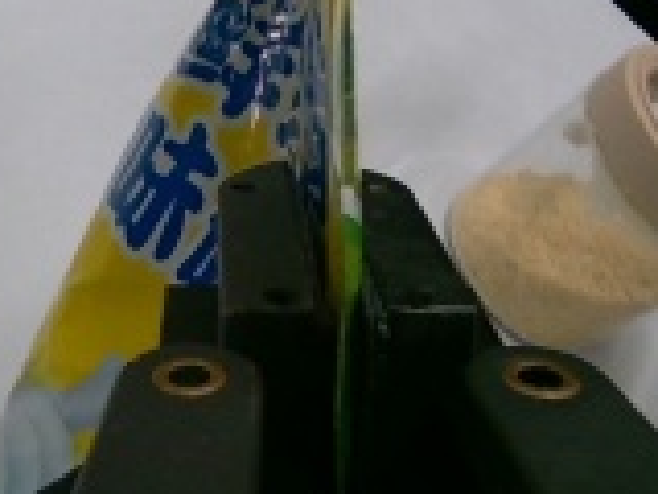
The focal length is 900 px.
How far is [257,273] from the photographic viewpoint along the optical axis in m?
0.087

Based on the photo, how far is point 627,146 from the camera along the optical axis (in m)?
0.296

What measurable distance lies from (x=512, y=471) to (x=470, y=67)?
1.275ft

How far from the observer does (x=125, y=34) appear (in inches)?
12.44

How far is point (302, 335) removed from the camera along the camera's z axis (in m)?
0.081

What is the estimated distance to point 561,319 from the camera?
0.336 metres

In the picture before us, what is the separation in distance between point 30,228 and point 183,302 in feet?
0.573

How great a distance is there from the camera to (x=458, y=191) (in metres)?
0.381

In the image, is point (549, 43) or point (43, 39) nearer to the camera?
point (43, 39)

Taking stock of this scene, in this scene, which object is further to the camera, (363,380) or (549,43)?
(549,43)

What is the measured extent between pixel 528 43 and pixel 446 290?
0.424 metres

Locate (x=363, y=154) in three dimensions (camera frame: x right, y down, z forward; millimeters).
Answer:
(13, -37, 359)

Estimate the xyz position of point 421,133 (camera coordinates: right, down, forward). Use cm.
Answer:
(3.8, -4.8, 38.7)

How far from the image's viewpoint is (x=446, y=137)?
0.396 meters

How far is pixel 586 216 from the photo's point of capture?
0.312 metres

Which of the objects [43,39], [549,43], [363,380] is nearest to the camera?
[363,380]

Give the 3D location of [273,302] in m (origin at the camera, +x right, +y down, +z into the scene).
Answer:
(-0.005, 0.005, 0.082)

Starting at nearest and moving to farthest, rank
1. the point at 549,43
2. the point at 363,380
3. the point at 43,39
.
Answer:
the point at 363,380, the point at 43,39, the point at 549,43

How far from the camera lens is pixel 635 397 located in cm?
37.8

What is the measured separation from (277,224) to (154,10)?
0.258m

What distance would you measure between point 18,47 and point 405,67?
0.601 feet
